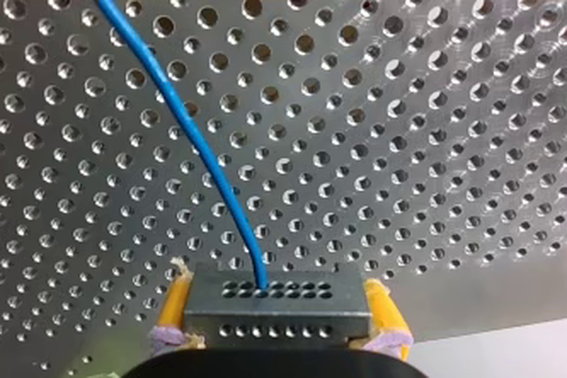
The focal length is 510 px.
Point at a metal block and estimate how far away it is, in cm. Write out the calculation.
Position in the image: (310, 312)
Edges: (188, 305), (366, 305)
Apparent size = 366 − 188 = 178 px
Actual size ≈ 3.9 cm
Depth = focal length × actual size / apparent size = 510 × 3.9 / 178 = 11.2 cm
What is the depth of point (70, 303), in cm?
32.5
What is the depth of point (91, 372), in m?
0.361
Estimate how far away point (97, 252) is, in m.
0.300
